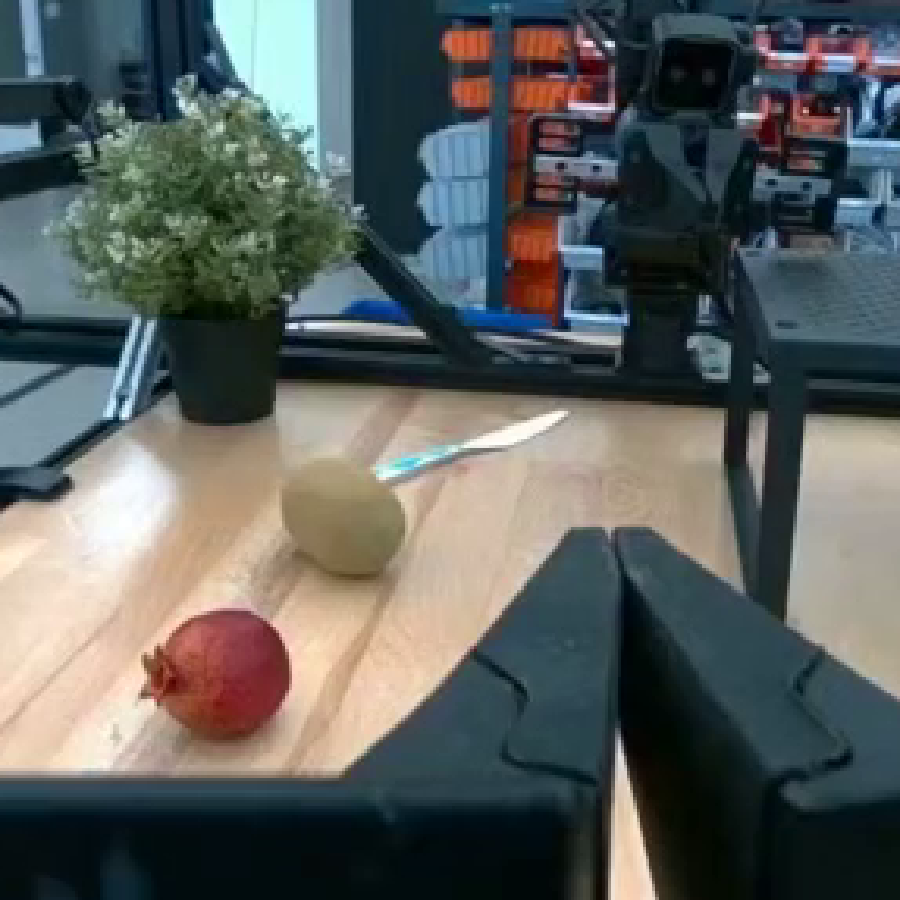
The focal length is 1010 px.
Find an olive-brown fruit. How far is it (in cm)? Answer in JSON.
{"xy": [337, 503], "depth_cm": 48.6}
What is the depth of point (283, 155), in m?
0.637
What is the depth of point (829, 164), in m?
0.601
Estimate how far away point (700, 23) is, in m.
0.590
